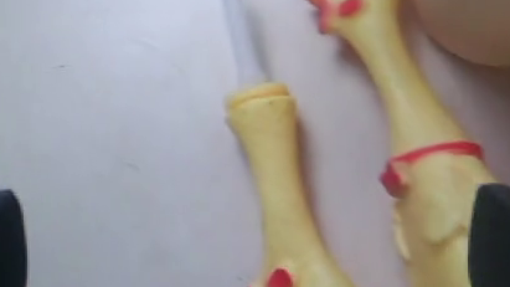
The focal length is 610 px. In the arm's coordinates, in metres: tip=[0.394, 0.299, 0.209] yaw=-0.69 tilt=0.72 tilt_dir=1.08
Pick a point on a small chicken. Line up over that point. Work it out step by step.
Small chicken: at (299, 255)
Going straight down, the gripper lands at: (307, 267)
Gap right in the picture: about -0.004 m
Gap up in the picture: about 0.005 m
Picture right, in the arm's axes = (cos(yaw), sin(yaw)) = (cos(-0.69), sin(-0.69)) = (0.771, -0.637)
Picture up, in the arm's axes = (-sin(yaw), cos(yaw)) = (0.637, 0.771)
Move = gap right * picture right + gap up * picture up = -0.004 * (0.771, -0.637) + 0.005 * (0.637, 0.771) = (0.000, 0.006) m
Goal = tip + move = (0.394, 0.299) + (0.000, 0.006) = (0.394, 0.305) m
Length of the move = sqrt(0.000^2 + 0.006^2) = 0.006 m
Lined up to begin with (within 0.02 m)? 0.006 < 0.02, so yes
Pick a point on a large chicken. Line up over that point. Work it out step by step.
Large chicken: at (411, 118)
Going straight down, the gripper lands at: (307, 267)
Gap right in the picture: about 0.051 m
Gap up in the picture: about 0.068 m
Picture right, in the arm's axes = (cos(yaw), sin(yaw)) = (cos(-0.69), sin(-0.69)) = (0.771, -0.637)
Picture up, in the arm's axes = (-sin(yaw), cos(yaw)) = (0.637, 0.771)
Move = gap right * picture right + gap up * picture up = 0.051 * (0.771, -0.637) + 0.068 * (0.637, 0.771) = (0.083, 0.020) m
Goal = tip + move = (0.394, 0.299) + (0.083, 0.020) = (0.477, 0.319) m
Length of the move = sqrt(0.083^2 + 0.020^2) = 0.085 m
Lined up to begin with (within 0.02 m)? 0.085 >= 0.02, so no
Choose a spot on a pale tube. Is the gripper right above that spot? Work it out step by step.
Pale tube: at (238, 13)
Going straight down, the gripper lands at: (307, 267)
Gap right in the picture: about -0.043 m
Gap up in the picture: about 0.154 m
Picture right, in the arm's axes = (cos(yaw), sin(yaw)) = (cos(-0.69), sin(-0.69)) = (0.771, -0.637)
Picture up, in the arm's axes = (-sin(yaw), cos(yaw)) = (0.637, 0.771)
Move = gap right * picture right + gap up * picture up = -0.043 * (0.771, -0.637) + 0.154 * (0.637, 0.771) = (0.065, 0.146) m
Goal = tip + move = (0.394, 0.299) + (0.065, 0.146) = (0.459, 0.445) m
Length of the move = sqrt(0.065^2 + 0.146^2) = 0.160 m
Lined up (within 0.02 m)? 0.160 >= 0.02, so no
